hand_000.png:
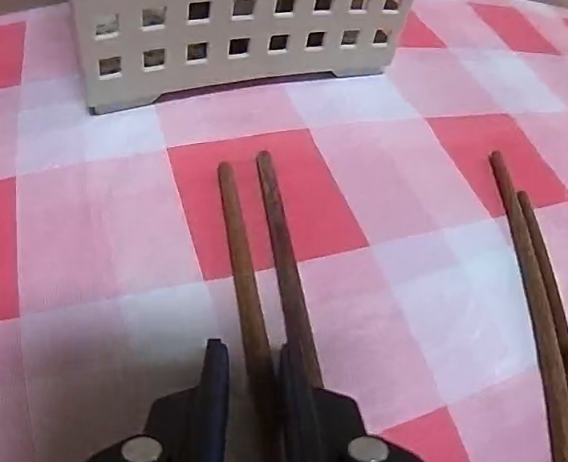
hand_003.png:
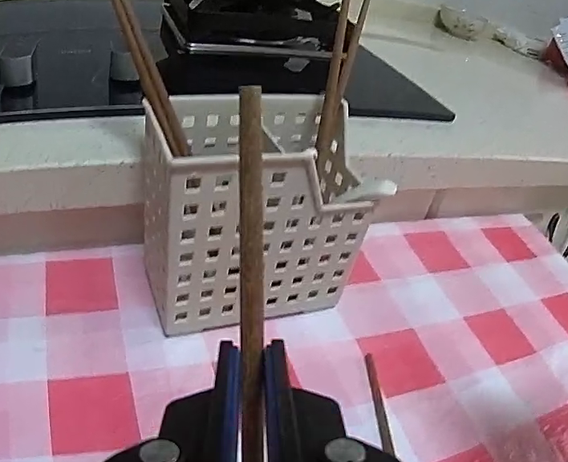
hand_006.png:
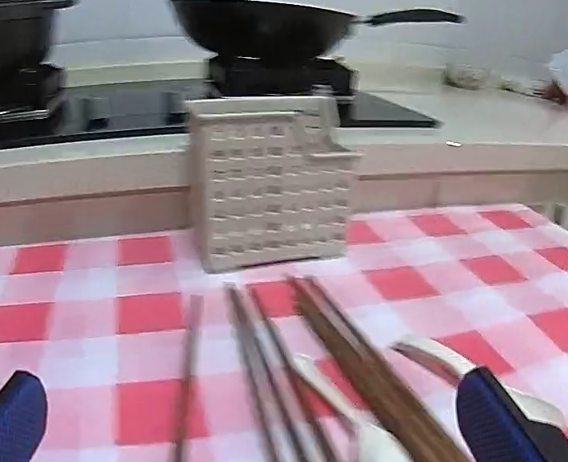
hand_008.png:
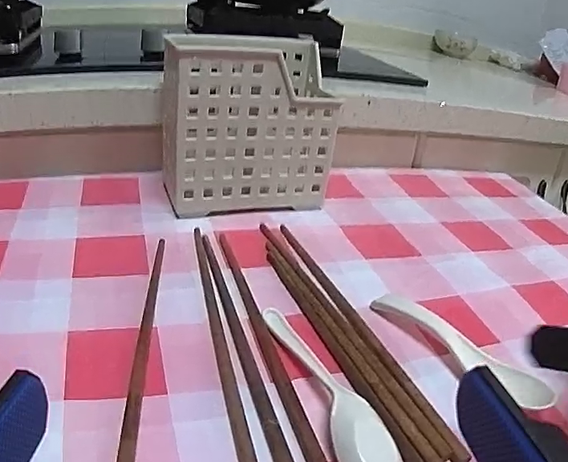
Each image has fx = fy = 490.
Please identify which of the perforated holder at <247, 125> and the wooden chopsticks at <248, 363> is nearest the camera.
The wooden chopsticks.
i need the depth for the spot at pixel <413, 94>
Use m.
Approximately 0.561 meters.
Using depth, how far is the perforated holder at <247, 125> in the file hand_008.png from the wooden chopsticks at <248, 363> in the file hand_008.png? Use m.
Approximately 0.206 meters.
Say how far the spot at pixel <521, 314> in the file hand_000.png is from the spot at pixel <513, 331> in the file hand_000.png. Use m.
Approximately 0.009 meters.
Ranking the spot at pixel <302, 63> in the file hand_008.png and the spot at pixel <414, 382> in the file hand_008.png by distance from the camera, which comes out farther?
The spot at pixel <302, 63> in the file hand_008.png.
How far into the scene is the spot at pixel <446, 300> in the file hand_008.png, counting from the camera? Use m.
Approximately 0.358 meters.
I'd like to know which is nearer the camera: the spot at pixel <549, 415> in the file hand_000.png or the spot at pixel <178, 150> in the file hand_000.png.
The spot at pixel <549, 415> in the file hand_000.png.
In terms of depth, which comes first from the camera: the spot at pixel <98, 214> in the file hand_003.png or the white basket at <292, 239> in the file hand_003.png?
The white basket at <292, 239> in the file hand_003.png.
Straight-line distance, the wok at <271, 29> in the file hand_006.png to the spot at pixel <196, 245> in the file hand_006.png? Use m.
Approximately 0.337 meters.
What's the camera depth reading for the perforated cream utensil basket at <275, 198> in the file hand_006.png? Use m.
Approximately 0.446 meters.
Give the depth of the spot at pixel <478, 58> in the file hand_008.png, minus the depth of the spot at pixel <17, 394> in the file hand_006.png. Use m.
1.109 meters.
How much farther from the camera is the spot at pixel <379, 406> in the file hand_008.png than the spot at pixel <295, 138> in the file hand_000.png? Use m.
0.061 meters.
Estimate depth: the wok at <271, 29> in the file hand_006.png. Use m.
Approximately 0.653 meters.
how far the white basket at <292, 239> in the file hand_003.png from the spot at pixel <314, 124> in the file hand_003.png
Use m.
Approximately 0.098 meters.
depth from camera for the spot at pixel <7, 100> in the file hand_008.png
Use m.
Approximately 0.395 meters.
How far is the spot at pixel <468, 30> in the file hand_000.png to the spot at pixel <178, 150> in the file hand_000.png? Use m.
Approximately 0.213 meters.
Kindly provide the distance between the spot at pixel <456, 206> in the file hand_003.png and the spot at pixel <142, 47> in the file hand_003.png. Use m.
Approximately 0.390 meters.
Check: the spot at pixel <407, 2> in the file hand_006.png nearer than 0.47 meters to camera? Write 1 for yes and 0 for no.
0
